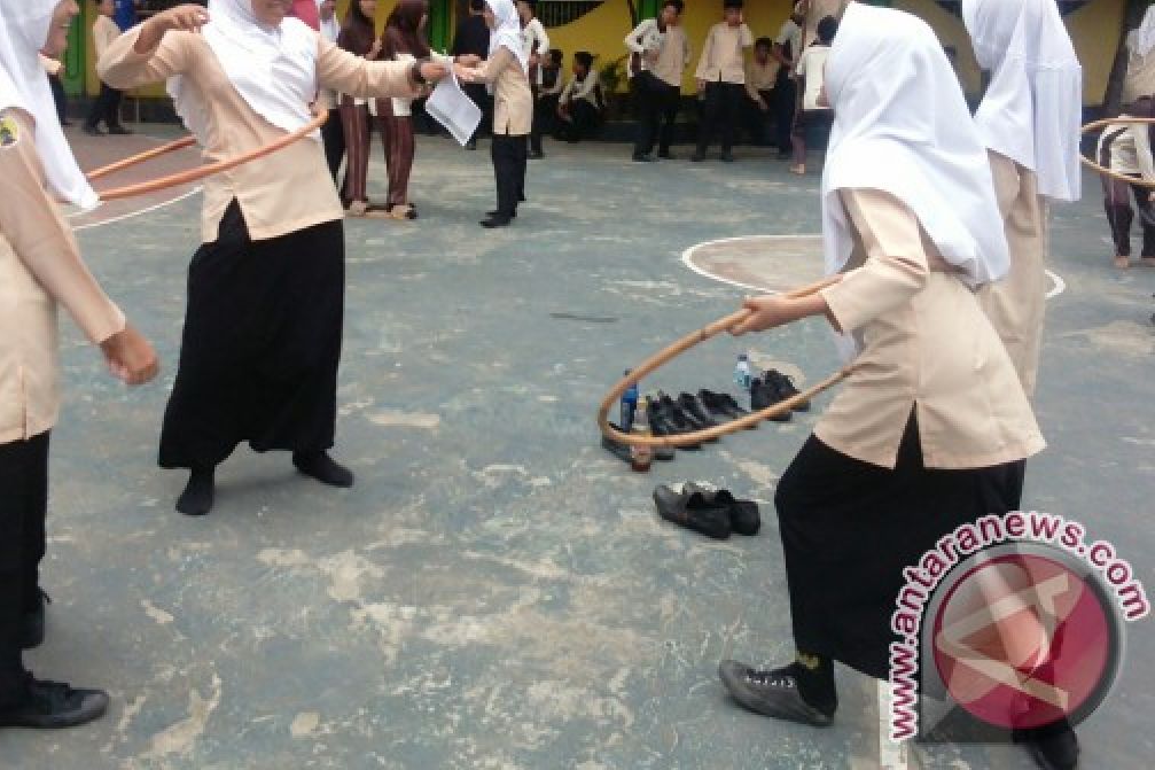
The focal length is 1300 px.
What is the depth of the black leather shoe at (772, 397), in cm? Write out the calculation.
Edges: (754, 378), (779, 421)
Physical size across the line of sight ≈ 21.5 cm
Apparent size = √((779 - 754)² + (421 - 378)²) = 50 px
Depth = focal length × physical size / apparent size = 1300 × 21.5 / 50 = 559.0 cm
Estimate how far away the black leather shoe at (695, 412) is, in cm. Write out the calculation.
Edges: (681, 391), (709, 428)
Physical size across the line of sight ≈ 19.2 cm
Apparent size = √((709 - 681)² + (428 - 391)²) = 46 px
Depth = focal length × physical size / apparent size = 1300 × 19.2 / 46 = 542.6 cm
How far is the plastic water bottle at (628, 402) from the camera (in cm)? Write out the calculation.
Edges: (633, 379), (624, 432)
Physical size across the line of sight ≈ 21.6 cm
Apparent size = √((633 - 624)² + (432 - 379)²) = 54 px
Depth = focal length × physical size / apparent size = 1300 × 21.6 / 54 = 520.0 cm
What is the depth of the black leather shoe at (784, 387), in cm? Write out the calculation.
Edges: (766, 370), (802, 411)
Physical size across the line of sight ≈ 23.9 cm
Apparent size = √((802 - 766)² + (411 - 370)²) = 55 px
Depth = focal length × physical size / apparent size = 1300 × 23.9 / 55 = 564.9 cm
